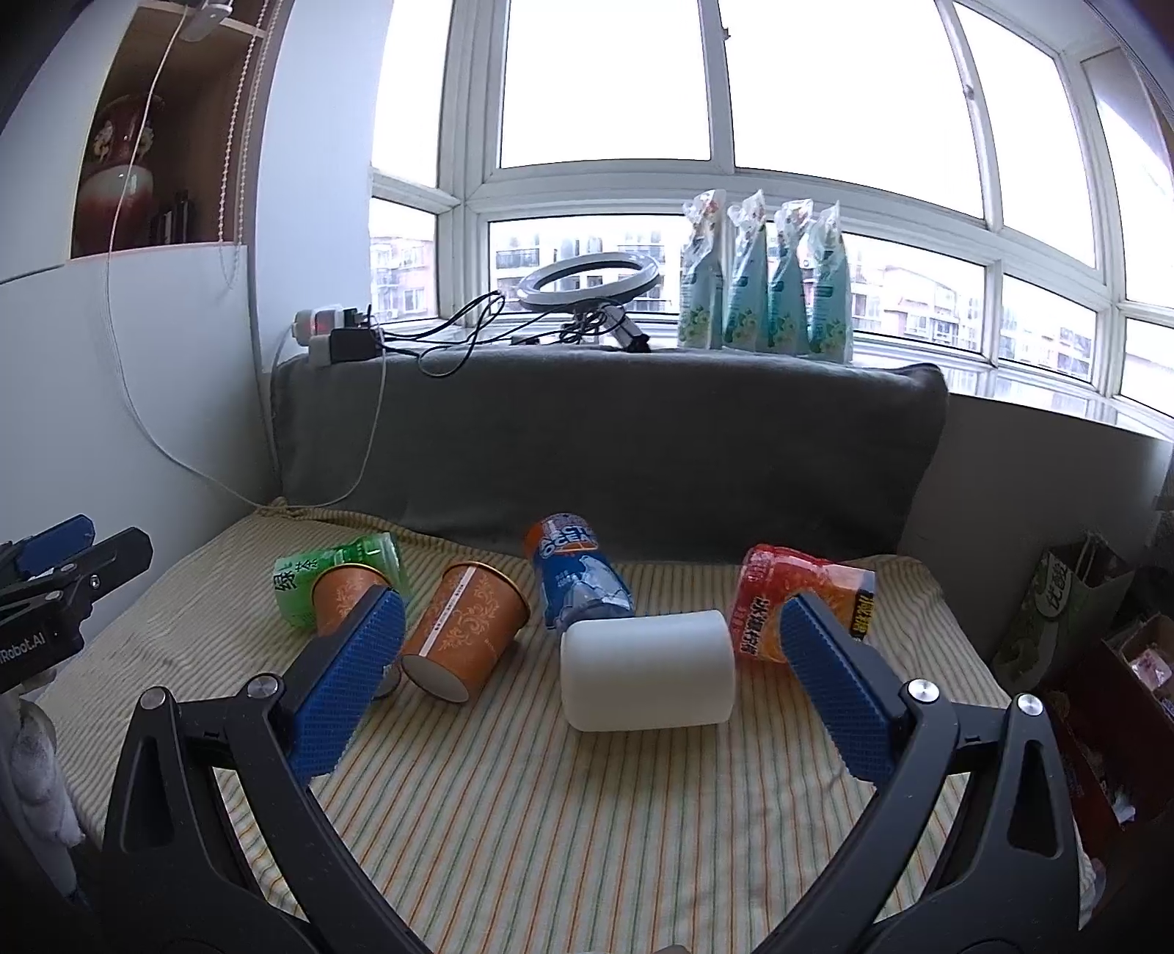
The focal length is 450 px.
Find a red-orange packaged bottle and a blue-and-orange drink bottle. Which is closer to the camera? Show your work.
Red-orange packaged bottle: at (766, 590), depth ≈ 26.8 cm
Blue-and-orange drink bottle: at (580, 573), depth ≈ 30.8 cm
Comparison: 26.8 < 30.8
Closer to the camera: red-orange packaged bottle
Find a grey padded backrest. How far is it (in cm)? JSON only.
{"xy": [610, 441], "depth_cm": 45.1}
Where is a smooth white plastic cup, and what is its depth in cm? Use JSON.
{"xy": [646, 670], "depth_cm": 22.4}
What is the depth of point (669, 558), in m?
0.478
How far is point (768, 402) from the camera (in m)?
0.414
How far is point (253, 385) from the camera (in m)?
0.526
